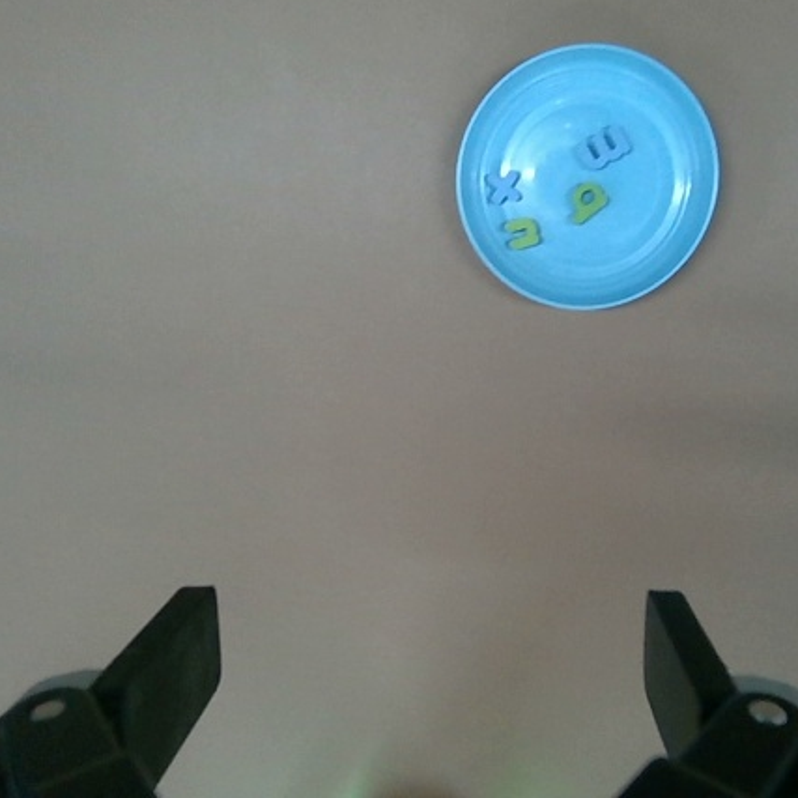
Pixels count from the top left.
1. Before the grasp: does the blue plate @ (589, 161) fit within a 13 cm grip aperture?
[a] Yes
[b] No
[b]
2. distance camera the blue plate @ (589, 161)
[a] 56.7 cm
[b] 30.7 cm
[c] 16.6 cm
[a]
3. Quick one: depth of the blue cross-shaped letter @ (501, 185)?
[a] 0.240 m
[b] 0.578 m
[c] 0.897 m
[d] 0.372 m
[b]
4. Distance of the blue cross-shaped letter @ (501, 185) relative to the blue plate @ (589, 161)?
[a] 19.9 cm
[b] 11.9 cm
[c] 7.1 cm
[c]
